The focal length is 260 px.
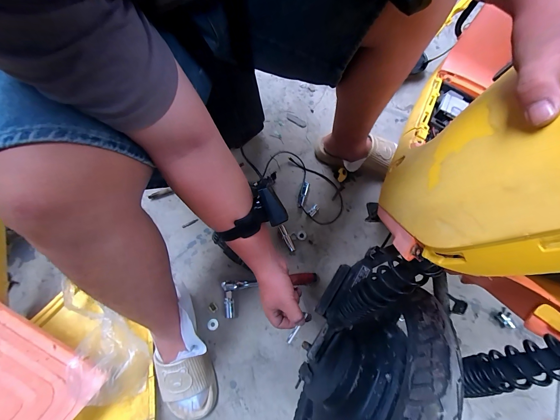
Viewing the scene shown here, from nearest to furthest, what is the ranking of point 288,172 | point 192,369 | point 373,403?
point 373,403, point 192,369, point 288,172

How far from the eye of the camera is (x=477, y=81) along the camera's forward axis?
69.3 cm

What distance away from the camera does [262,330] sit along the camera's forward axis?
2.125 ft

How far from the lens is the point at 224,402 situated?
599 millimetres

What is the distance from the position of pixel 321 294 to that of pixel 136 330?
1.511 ft

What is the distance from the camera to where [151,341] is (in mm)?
614

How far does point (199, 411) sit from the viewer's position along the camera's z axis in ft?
1.88

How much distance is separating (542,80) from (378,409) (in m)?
0.40

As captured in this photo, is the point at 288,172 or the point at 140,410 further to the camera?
the point at 288,172

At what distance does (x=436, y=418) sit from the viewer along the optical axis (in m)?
0.27

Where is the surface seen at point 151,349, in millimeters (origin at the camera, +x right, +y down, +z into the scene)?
(-304, 331, 607)

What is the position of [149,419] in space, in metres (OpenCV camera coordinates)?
(-0.286, 0.460, 0.561)

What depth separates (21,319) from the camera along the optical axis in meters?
0.55

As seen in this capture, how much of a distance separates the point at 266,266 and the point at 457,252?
0.29 metres

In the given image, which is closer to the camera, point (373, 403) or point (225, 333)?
point (373, 403)

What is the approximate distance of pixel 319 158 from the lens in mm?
792

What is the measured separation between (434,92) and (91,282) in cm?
84.5

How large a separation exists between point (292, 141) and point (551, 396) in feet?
3.02

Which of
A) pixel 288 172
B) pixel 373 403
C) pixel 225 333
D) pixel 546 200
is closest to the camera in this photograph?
pixel 546 200

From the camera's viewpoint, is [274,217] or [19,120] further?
[274,217]

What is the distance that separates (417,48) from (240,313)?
2.168 ft

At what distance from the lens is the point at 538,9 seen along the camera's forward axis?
19.4cm

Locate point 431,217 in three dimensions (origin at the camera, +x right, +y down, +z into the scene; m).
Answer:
(0.147, 0.008, 0.248)
